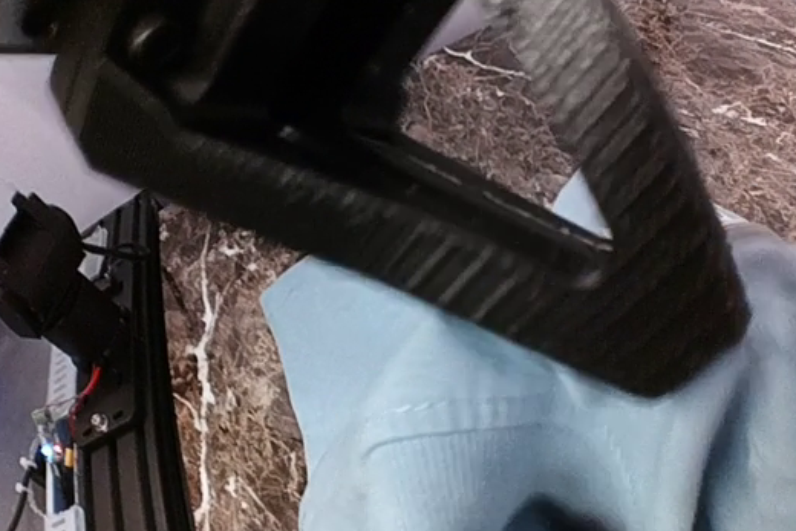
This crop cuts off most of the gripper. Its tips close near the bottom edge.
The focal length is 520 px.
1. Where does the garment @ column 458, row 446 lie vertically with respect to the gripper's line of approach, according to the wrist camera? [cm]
The garment is 3.2 cm up.
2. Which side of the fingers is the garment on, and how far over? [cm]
0.5 cm right, more or less.
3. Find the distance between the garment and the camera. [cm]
It's roughly 7.0 cm from the lens.
